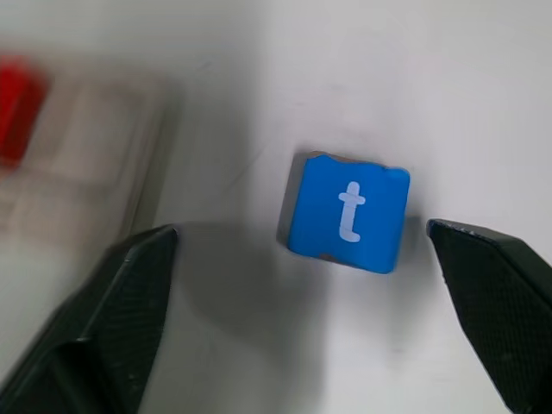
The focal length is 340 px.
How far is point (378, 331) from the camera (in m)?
0.11
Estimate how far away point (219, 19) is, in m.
0.12
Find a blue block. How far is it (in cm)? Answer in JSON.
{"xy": [348, 222], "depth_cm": 10.2}
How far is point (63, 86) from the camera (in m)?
0.11
